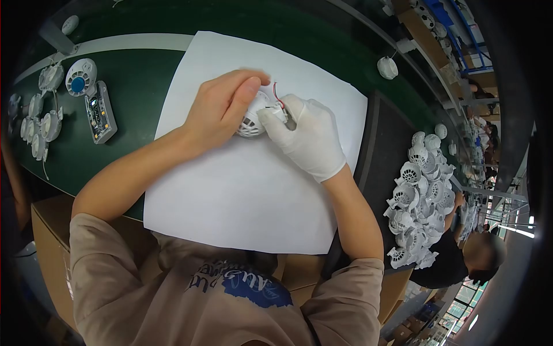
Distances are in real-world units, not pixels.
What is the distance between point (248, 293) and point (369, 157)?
32.7 cm

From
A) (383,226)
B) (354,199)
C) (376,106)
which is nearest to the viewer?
(354,199)

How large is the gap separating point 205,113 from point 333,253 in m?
0.34

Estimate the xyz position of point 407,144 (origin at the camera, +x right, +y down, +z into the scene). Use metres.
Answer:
(0.381, -0.087, 0.375)

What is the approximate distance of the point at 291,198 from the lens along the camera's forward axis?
300 millimetres

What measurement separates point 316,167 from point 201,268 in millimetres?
262

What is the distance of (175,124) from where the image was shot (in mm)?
229

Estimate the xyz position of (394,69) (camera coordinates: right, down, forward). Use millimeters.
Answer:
(335, -287, 326)

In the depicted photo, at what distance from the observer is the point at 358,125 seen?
327 millimetres

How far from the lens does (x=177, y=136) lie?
196 millimetres

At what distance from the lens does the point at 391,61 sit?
314 millimetres

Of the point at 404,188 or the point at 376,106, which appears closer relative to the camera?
the point at 376,106

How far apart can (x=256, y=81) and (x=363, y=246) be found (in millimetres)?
300

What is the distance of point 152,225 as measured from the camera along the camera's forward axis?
0.786 feet

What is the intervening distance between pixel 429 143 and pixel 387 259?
13.78 inches

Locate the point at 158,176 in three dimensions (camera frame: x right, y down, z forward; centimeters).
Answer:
(-15.4, 0.0, 21.2)

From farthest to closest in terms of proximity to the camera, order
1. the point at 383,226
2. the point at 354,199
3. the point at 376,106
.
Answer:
the point at 383,226 → the point at 376,106 → the point at 354,199

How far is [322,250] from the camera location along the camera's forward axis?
33.7 centimetres

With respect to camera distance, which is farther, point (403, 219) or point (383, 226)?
point (383, 226)

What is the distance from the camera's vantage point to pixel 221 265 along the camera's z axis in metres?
0.31

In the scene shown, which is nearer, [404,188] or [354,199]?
[354,199]

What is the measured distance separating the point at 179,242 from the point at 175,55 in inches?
16.71

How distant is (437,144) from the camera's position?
0.33m
